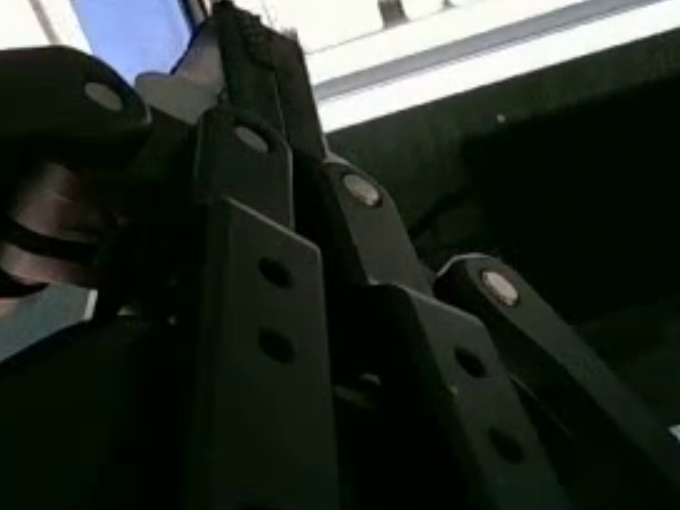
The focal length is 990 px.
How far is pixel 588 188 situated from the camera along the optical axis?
50.39 inches

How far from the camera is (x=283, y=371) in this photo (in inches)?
3.24

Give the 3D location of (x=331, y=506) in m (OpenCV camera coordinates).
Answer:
(-0.001, 0.018, 0.073)

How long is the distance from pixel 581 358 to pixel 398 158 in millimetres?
1303

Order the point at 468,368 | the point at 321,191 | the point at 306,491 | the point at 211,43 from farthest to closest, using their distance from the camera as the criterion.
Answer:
1. the point at 211,43
2. the point at 321,191
3. the point at 468,368
4. the point at 306,491

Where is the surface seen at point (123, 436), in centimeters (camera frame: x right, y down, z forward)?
(-1.7, 1.4, 7.8)

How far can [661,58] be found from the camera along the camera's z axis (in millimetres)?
1350

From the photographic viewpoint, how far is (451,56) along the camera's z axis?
38.2cm

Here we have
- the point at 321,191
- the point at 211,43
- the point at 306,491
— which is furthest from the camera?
the point at 211,43

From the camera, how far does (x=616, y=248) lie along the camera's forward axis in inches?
47.31

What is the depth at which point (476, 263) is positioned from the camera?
12.4cm

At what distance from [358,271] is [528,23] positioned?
0.961 ft

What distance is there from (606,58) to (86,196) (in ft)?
4.318

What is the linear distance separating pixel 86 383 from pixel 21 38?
30.2 cm

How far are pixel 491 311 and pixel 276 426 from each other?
0.047m

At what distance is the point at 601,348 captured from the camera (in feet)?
3.834

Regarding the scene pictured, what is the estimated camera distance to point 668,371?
1202 mm

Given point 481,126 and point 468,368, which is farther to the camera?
point 481,126

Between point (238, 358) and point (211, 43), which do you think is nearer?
point (238, 358)

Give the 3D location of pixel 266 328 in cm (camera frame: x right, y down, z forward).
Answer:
(-0.6, 0.6, 8.5)

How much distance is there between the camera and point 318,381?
84mm

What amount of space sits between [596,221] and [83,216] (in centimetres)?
118.1

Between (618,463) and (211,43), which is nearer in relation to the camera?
(618,463)
